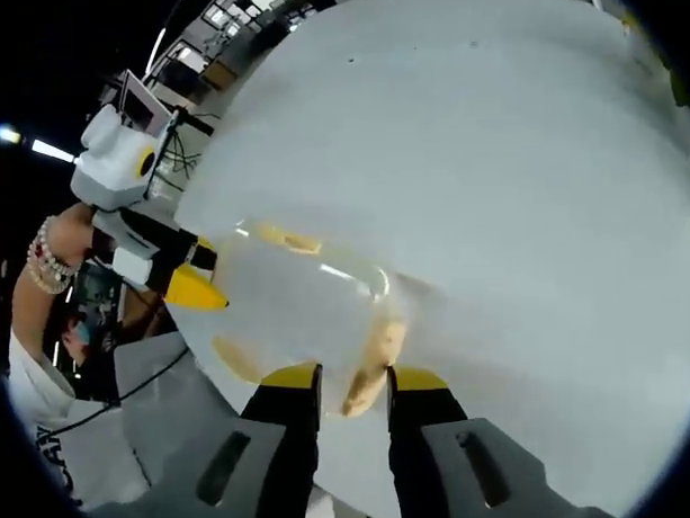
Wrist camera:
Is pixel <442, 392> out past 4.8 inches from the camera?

No

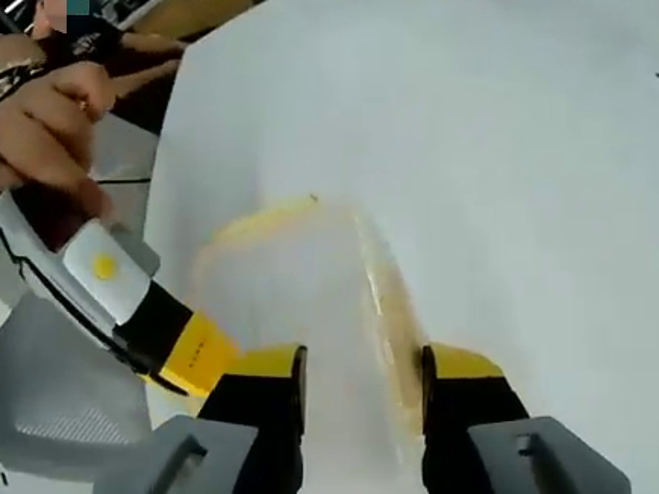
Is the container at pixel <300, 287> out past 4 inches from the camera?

Yes

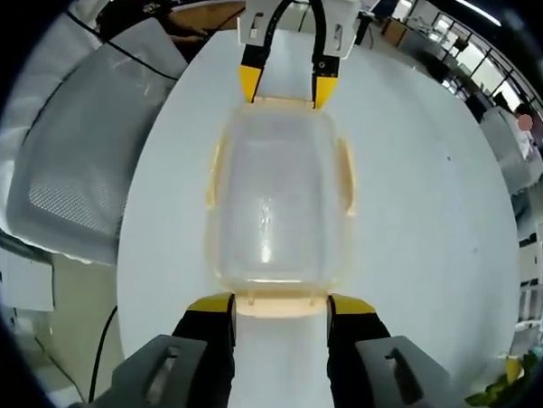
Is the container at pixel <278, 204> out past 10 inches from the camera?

No

